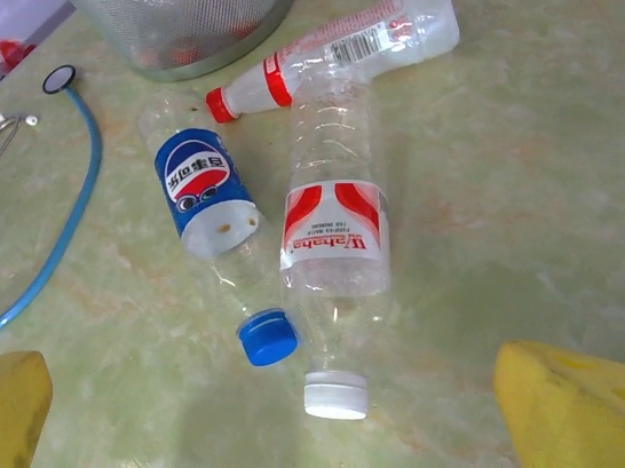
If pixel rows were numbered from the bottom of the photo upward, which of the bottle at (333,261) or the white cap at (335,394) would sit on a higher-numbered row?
The bottle.
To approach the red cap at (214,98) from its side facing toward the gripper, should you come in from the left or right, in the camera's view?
Right.
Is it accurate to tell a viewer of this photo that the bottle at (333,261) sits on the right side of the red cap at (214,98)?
Yes.
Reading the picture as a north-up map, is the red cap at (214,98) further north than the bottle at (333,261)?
Yes.
